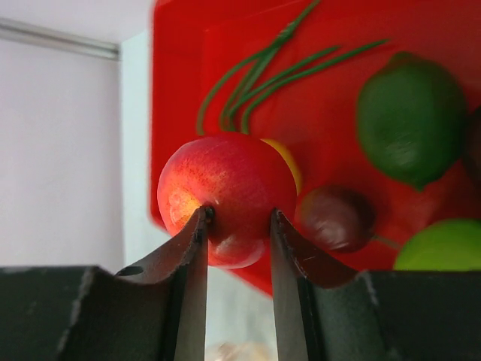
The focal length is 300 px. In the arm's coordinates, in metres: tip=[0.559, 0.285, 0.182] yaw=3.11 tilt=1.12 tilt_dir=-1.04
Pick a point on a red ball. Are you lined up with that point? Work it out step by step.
Red ball: pixel (226, 189)
Where the gripper would land if lowered vertically: (241, 212)
Gap right in the image ≈ 0.000 m
Gap up in the image ≈ 0.012 m
Image right, in the arm's axes = (cos(yaw), sin(yaw)) = (cos(3.11), sin(3.11)) = (-1.000, 0.032)
Image up, in the arm's axes = (-sin(yaw), cos(yaw)) = (-0.032, -1.000)
Move = gap right * image right + gap up * image up = 0.000 * (-1.000, 0.032) + 0.012 * (-0.032, -1.000) = (0.000, -0.012) m
New position = tip + move = (0.559, 0.285) + (0.000, -0.012) = (0.559, 0.273) m
Distance to move = sqrt(0.000^2 + (-0.012)^2) = 0.012 m
Lined up (within 0.02 m)? 0.012 < 0.02, so yes
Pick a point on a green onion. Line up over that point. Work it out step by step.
Green onion: pixel (282, 82)
Where the gripper would land if lowered vertically: (241, 212)
Gap right in the image ≈ -0.102 m (as if seen from straight overhead; perspective puts the point's pixel right of the landing spot)
Gap up in the image ≈ 0.119 m
Image right, in the arm's axes = (cos(yaw), sin(yaw)) = (cos(3.11), sin(3.11)) = (-1.000, 0.032)
Image up, in the arm's axes = (-sin(yaw), cos(yaw)) = (-0.032, -1.000)
Move = gap right * image right + gap up * image up = -0.102 * (-1.000, 0.032) + 0.119 * (-0.032, -1.000) = (0.098, -0.122) m
New position = tip + move = (0.559, 0.285) + (0.098, -0.122) = (0.657, 0.163) m
Distance to move = sqrt(0.098^2 + (-0.122)^2) = 0.156 m
Lined up before the move (within 0.02 m)? 0.156 >= 0.02, so no
